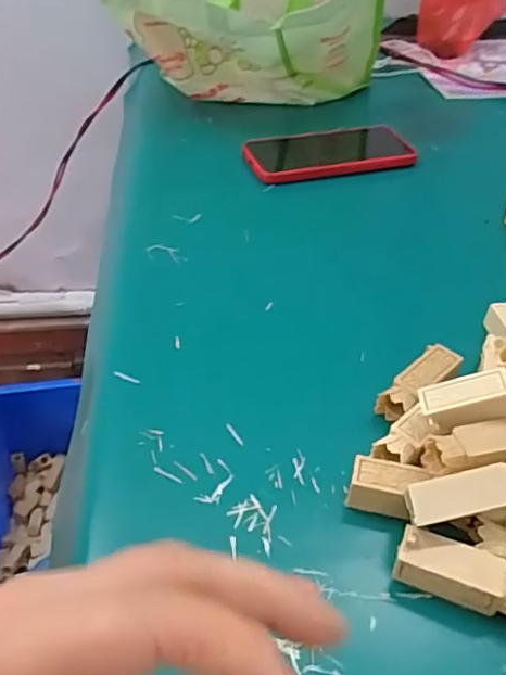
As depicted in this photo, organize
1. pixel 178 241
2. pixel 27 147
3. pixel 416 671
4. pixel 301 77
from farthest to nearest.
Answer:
pixel 27 147, pixel 301 77, pixel 178 241, pixel 416 671

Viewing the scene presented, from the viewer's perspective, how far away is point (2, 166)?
1.144 meters

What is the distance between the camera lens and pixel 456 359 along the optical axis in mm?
385

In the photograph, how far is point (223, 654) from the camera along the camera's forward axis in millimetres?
138

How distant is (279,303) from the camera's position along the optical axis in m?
0.458

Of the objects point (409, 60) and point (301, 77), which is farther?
point (409, 60)

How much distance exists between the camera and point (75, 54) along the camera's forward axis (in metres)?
0.945

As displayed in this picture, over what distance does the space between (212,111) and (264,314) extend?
0.385 meters

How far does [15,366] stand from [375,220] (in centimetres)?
106.5

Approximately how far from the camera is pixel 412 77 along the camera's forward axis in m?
0.836

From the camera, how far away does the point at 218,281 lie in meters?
0.470

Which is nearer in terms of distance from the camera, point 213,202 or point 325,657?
point 325,657

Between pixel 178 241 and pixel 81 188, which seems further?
pixel 81 188

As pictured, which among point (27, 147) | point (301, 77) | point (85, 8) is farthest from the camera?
point (27, 147)

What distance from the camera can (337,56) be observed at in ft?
2.325

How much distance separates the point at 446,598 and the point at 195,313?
0.248 metres

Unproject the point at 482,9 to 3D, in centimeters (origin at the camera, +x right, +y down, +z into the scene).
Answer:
(31.7, -45.4, 84.7)

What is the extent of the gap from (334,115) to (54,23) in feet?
1.448

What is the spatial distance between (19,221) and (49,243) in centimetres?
7.0

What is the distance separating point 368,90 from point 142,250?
0.462 metres

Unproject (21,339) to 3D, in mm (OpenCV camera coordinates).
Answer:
(-488, 2, 1344)

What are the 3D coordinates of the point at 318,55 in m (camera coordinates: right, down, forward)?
(0.074, -0.316, 0.694)

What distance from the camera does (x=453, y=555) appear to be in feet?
0.937
